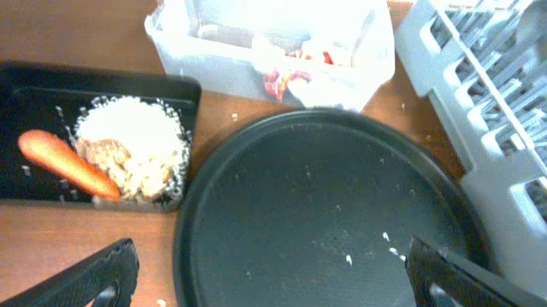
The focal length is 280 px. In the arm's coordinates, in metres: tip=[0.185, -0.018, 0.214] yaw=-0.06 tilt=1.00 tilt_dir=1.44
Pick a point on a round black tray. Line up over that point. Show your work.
Round black tray: pixel (325, 212)
Where the gripper would land: (247, 296)
Gap right in the picture ~ 0.090 m
Gap up in the picture ~ 0.094 m
Picture right, in the arm's axes = (cos(yaw), sin(yaw)) = (cos(-0.06), sin(-0.06)) = (0.998, -0.060)
Picture up, in the arm's axes = (-sin(yaw), cos(yaw)) = (0.060, 0.998)
Move = gap right * picture right + gap up * picture up = 0.090 * (0.998, -0.060) + 0.094 * (0.060, 0.998) = (0.095, 0.088) m
Target = tip + move = (0.185, -0.018) + (0.095, 0.088) = (0.280, 0.070) m
Length of the move = sqrt(0.095**2 + 0.088**2) = 0.129 m
Lined up before the move (within 0.02 m)? 0.129 >= 0.02, so no
